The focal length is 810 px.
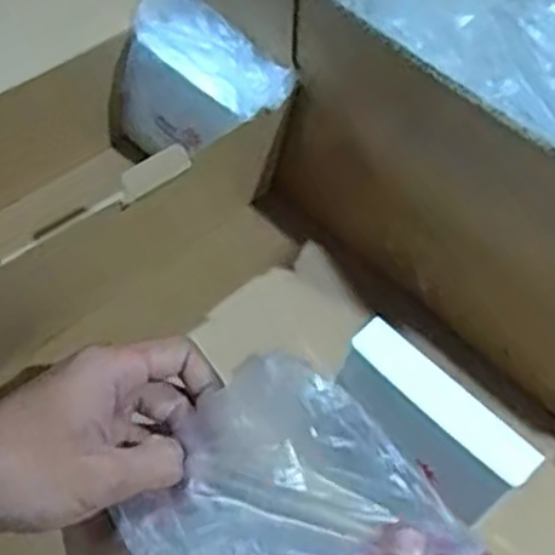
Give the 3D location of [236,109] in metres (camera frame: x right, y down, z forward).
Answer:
(-0.022, -0.090, 0.425)

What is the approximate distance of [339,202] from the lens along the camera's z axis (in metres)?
0.481

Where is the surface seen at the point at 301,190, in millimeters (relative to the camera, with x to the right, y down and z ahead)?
(13, -53, 489)

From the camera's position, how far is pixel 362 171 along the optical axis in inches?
17.91

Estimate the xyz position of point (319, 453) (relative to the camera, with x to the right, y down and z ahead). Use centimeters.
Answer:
(1.5, 7.2, 35.8)

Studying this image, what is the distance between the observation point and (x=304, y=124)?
0.456m

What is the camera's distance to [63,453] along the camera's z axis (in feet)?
1.109

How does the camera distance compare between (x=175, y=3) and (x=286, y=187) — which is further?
(x=286, y=187)

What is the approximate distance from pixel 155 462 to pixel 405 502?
0.102 meters

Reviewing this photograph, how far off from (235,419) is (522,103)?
0.716 ft

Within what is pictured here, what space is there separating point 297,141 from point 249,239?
0.243ft

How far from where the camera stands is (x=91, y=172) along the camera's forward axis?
50.8cm

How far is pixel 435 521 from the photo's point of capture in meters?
0.343

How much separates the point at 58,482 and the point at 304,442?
0.343 feet

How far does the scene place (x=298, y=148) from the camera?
1.536ft

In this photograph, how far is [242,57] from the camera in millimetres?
431

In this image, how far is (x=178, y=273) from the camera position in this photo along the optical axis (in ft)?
1.605

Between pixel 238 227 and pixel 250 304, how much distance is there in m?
0.055

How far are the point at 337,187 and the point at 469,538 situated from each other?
0.671 feet
